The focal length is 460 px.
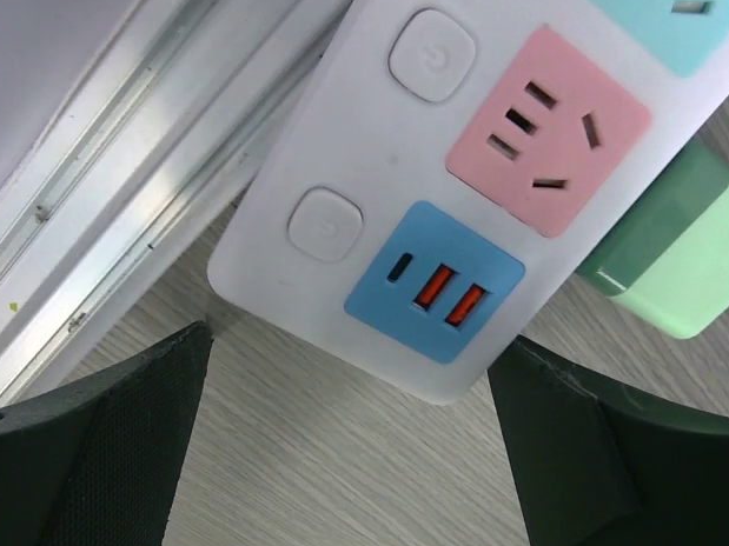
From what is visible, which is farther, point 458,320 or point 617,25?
point 458,320

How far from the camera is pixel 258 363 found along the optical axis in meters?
0.16

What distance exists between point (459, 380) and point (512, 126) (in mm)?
64

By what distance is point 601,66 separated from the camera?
0.09 m

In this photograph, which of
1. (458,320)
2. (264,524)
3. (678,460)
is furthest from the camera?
(264,524)

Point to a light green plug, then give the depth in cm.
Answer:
[673, 258], 11.4 cm

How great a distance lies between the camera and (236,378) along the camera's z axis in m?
0.16

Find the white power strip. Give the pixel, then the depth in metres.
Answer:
(372,193), 0.102 metres

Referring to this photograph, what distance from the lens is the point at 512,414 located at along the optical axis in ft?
0.41

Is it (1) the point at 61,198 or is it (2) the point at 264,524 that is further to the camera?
(2) the point at 264,524

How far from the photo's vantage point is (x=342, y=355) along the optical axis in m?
0.12

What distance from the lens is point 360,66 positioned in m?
0.09

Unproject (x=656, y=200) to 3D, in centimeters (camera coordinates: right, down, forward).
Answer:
(6.9, -1.7, 10.9)

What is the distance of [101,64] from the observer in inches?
4.80

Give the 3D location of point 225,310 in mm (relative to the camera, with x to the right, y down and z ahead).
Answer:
(-45, 12, 150)

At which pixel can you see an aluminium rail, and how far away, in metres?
(114, 218), 0.138 metres

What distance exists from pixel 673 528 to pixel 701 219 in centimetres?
7.5

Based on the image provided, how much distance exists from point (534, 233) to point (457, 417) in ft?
0.30

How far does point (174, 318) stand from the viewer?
15.1 centimetres
